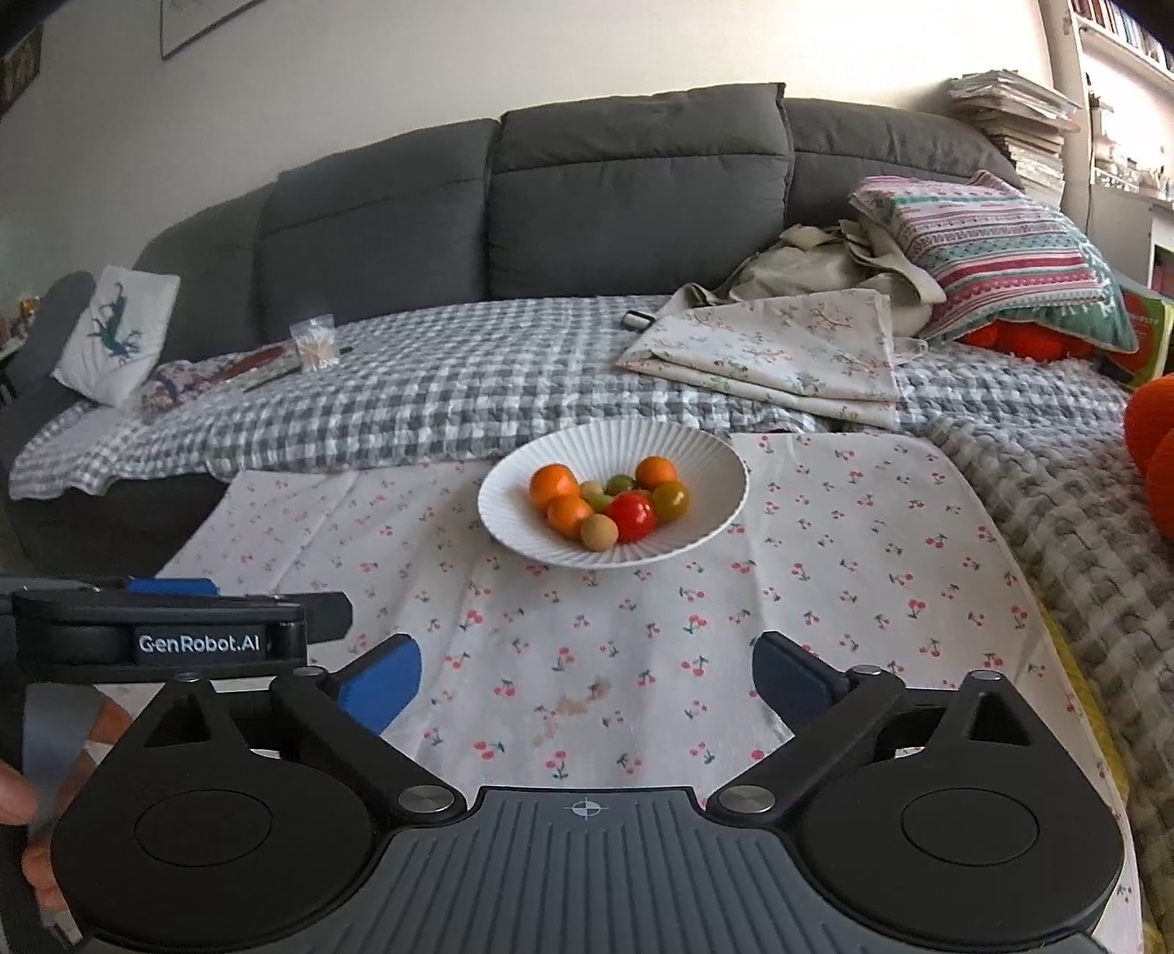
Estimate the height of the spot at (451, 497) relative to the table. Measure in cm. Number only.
0.0
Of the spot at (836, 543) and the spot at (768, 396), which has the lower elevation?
spot at (836, 543)
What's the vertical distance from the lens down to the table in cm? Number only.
26.9
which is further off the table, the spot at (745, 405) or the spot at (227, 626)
spot at (227, 626)
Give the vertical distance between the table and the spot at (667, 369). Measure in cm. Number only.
5.9
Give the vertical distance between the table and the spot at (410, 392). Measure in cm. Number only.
6.2
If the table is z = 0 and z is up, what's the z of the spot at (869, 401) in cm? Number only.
3.9
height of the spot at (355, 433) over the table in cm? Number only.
3.9
